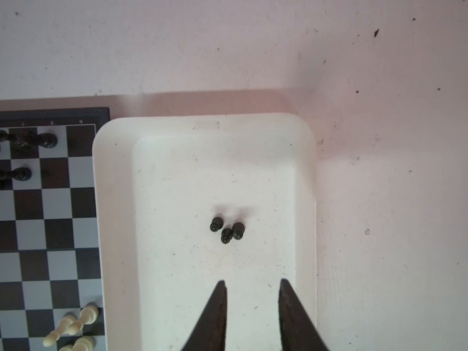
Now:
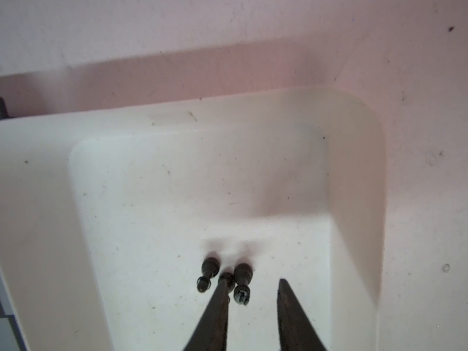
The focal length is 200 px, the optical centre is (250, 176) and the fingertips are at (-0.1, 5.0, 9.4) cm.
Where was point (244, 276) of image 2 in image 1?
[239, 228]
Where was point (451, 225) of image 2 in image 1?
[368, 203]
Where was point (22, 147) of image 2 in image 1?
[117, 135]
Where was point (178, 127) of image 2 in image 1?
[206, 132]
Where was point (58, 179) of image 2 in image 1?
[126, 159]
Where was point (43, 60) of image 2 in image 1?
[128, 88]
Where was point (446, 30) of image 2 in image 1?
[355, 92]
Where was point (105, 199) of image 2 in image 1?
[152, 175]
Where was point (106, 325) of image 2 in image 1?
[137, 268]
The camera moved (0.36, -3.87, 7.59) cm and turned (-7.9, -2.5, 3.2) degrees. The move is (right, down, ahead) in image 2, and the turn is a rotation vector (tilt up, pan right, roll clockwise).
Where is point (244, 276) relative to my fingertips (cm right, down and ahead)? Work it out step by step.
Same point in image 1: (239, 228)
Lens distortion: small
Without the rotation = (239, 228) rotated by (7.9, 2.5, -3.2) degrees = (250, 200)
Shift in y = 200 - 276 = -76 px
Pixels from centre = 200 - 176 = 24 px
Depth = (focal length × move down - pixels from centre × move ahead) / shift = (200 × (-3.87) - 24 × 7.59) / (-76) = (-774 - 182.16) / (-76) = -956.16 / (-76) = 12.6 cm
Right of the camera ≈ -0.4 cm
Down from the camera ≈ 5.9 cm
From the fingertips = (right, down, depth) - fingertips = (-0.4, 5.9, 12.6) - (-0.1, 5.0, 9.4) = (-0.3, 0.9, 3.2) cm
Between the fingers? no
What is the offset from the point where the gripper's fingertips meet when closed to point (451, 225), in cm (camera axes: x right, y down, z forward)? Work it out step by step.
Same point in image 1: (368, 203)
Lens distortion: small
Without the rotation = (368, 203) rotated by (7.9, 2.5, -3.2) degrees = (380, 169)
Shift in x = 380 - 451 = -71 px
Pixels from centre = 380 - 250 = 130 px
Depth = (focal length × move right - pixels from centre × move ahead) / shift = (200 × 0.36 - 130 × 7.59) / (-71) = (72 - 986.7) / (-71) = -914.7 / (-71) = 12.9 cm
Right of the camera ≈ 13.0 cm
Down from the camera ≈ 2.9 cm
From the fingertips = (right, down, depth) - fingertips = (13.0, 2.9, 12.9) - (-0.1, 5.0, 9.4) = (13.1, -2.1, 3.5) cm
Between the fingers? no
